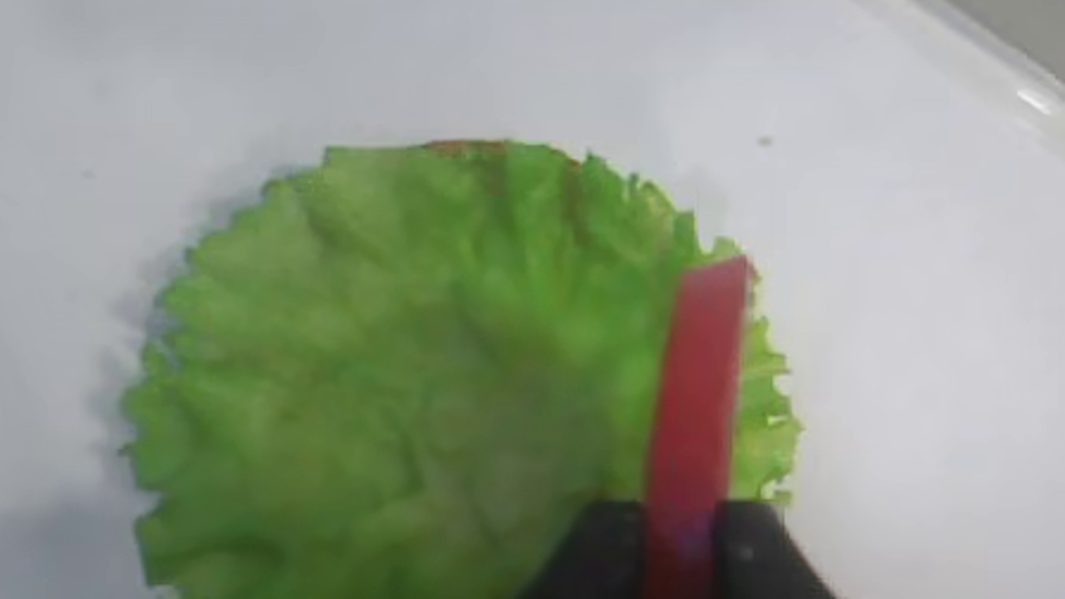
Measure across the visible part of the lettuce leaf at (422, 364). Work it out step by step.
True size: about 11.6 cm
Edge pixels: (160, 598), (636, 175)
Apparent size = sqrt((636 - 160)^2 + (598 - 175)^2) = 637 px
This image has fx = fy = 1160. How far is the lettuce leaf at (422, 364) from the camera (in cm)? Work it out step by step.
Depth = focal length * true size / apparent size = 1160 * 11.6 / 637 = 21.1 cm
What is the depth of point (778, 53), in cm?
24.3
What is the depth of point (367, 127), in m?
0.23
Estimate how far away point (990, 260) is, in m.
0.25
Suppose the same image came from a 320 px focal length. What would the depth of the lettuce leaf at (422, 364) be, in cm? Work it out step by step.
Depth = focal length * true size / apparent size = 320 * 11.6 / 637 = 5.8 cm
